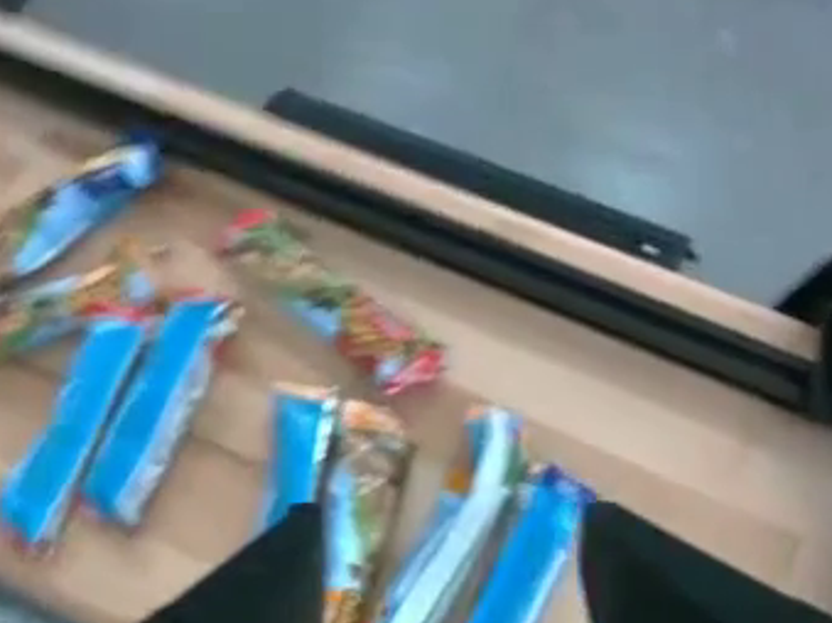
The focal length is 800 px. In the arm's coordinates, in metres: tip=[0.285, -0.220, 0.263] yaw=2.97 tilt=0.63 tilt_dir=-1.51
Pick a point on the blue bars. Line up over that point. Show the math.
Blue bars: pixel (487, 597)
Where the gripper would land: (515, 594)
Offset right in the picture ≈ -0.013 m
Offset up in the picture ≈ -0.002 m
Picture right, in the arm's axes = (cos(yaw), sin(yaw)) = (cos(2.97), sin(2.97)) = (-0.985, 0.171)
Picture up, in the arm's axes = (-sin(yaw), cos(yaw)) = (-0.171, -0.985)
Move = offset right * picture right + offset up * picture up = -0.013 * (-0.985, 0.171) + (-0.002) * (-0.171, -0.985) = (0.013, 0.000) m
Goal = tip + move = (0.285, -0.220) + (0.013, 0.000) = (0.298, -0.220) m
Distance to move = sqrt(0.013^2 + 0.000^2) = 0.013 m
Lined up before the move (within 0.02 m)? 0.013 < 0.02, so yes
